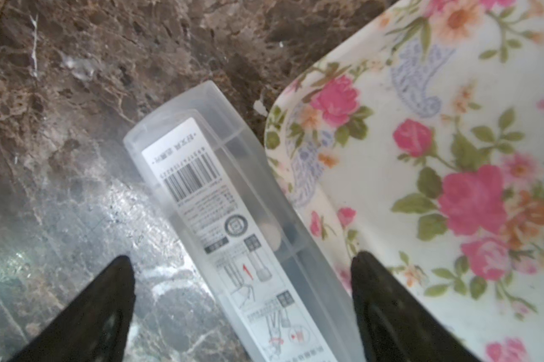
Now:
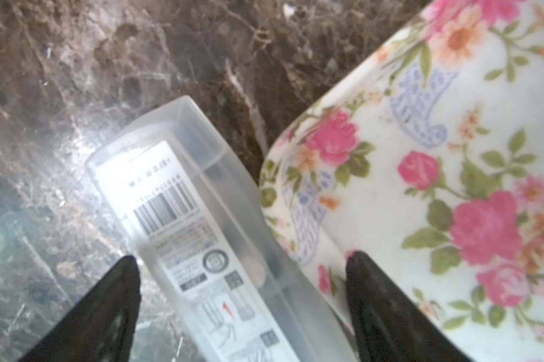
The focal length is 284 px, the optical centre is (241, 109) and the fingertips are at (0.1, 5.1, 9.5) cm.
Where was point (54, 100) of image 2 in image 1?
[20, 196]
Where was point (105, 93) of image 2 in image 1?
[57, 191]
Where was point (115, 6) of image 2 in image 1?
[62, 126]
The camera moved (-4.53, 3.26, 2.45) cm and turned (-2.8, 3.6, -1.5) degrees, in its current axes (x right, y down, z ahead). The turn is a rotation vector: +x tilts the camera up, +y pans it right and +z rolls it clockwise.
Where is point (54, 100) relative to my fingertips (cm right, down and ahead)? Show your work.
Same point in image 1: (20, 196)
Lens distortion: small, but non-square pixels can throw off triangulation
Depth: about 10.7 cm
Right of the camera = (x - centre x) * depth / focal length = (54 - 241) * 10.7 / 284 = -7.0 cm
Down from the camera = (y - centre y) * depth / focal length = (100 - 109) * 10.7 / 284 = -0.3 cm
From the fingertips = (right, down, depth) - fingertips = (-7.0, -0.3, 10.7) - (0.1, 5.1, 9.5) = (-7.1, -5.4, 1.2) cm
Between the fingers? no
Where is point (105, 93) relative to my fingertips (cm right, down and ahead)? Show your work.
Same point in image 1: (57, 191)
Lens distortion: small, but non-square pixels can throw off triangulation
Depth: about 10.5 cm
Right of the camera = (x - centre x) * depth / focal length = (105 - 241) * 10.5 / 284 = -5.0 cm
Down from the camera = (y - centre y) * depth / focal length = (93 - 109) * 10.5 / 284 = -0.6 cm
From the fingertips = (right, down, depth) - fingertips = (-5.0, -0.6, 10.5) - (0.1, 5.1, 9.5) = (-5.1, -5.7, 1.0) cm
Between the fingers? no
